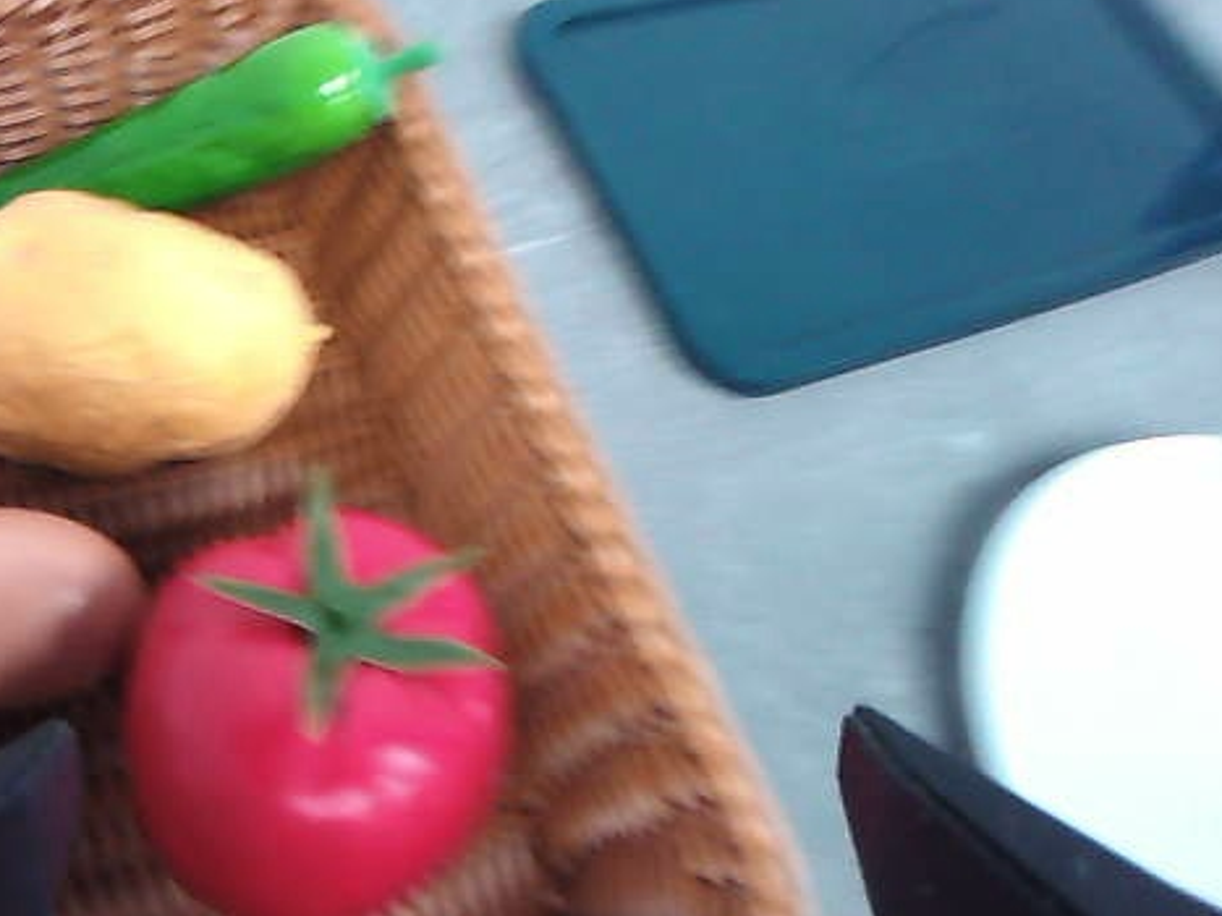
Can I get the width of the tomato? I need it in centimetres. No need to be exact.
Answer:
Approx. 8 centimeters
The tomato or the green pepper: which one is farther away from the camera?
Answer:
The green pepper
